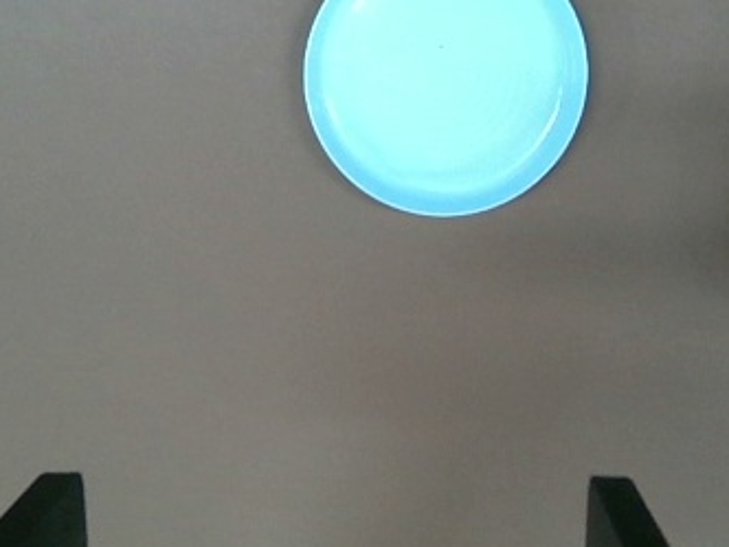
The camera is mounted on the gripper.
Query: Taking depth into account, what's the distance between the spot at pixel (62, 381) and the spot at pixel (141, 302)?
1. 4.7 centimeters
2. 17.3 centimeters
3. 9.0 centimeters
Result: 3
Query: Please tell me the depth of the spot at pixel (273, 40) as seen from the camera.
1. 104.8 centimeters
2. 56.5 centimeters
3. 194.4 centimeters
Result: 2
Query: Work out how far the spot at pixel (719, 343) is from the camera's viewpoint.
1. 98.5 centimeters
2. 158.9 centimeters
3. 37.9 centimeters
4. 61.1 centimeters
Result: 4
Query: depth of the spot at pixel (141, 302)
1. 62.6 centimeters
2. 31.5 centimeters
3. 15.8 centimeters
Result: 1
Query: So how far away from us is the spot at pixel (356, 36) in this picture?
1. 113.6 centimeters
2. 55.5 centimeters
3. 162.7 centimeters
4. 79.4 centimeters
Result: 2
